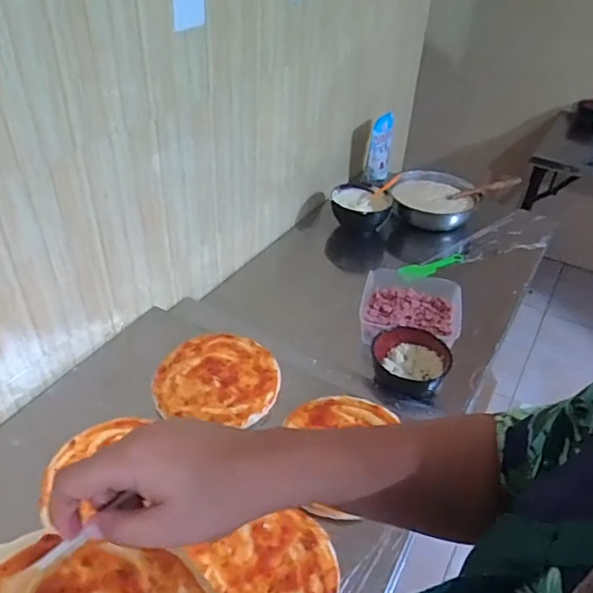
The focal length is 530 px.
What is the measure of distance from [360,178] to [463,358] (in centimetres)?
65.0

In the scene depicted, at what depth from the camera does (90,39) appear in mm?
720

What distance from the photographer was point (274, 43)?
43.11 inches

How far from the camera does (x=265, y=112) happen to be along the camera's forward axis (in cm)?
115.6

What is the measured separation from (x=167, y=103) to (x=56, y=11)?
0.809ft

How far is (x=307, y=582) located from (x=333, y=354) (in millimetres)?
482

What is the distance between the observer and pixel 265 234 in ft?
4.702

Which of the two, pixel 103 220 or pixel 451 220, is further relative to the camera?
pixel 451 220

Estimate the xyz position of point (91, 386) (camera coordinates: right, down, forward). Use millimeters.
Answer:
(-351, 155, 918)

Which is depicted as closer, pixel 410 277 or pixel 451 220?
pixel 410 277

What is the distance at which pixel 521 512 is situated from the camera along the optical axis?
0.300 m

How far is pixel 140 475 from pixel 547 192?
2.066 m

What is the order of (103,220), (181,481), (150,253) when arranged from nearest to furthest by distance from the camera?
(181,481) < (103,220) < (150,253)

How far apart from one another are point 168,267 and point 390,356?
474 millimetres

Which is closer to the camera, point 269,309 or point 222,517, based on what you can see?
point 222,517

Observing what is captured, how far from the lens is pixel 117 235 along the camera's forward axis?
91.7 cm

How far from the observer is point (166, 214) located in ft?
3.328

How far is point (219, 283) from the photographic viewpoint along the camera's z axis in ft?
4.060

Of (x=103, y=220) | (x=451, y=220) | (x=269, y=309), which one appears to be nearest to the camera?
(x=103, y=220)

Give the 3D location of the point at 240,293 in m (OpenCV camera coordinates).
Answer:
(-0.132, -0.007, 1.270)

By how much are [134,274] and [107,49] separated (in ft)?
1.293

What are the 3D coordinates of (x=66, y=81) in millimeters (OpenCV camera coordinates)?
(-305, -286, 711)

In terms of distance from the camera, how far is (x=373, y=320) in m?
1.154
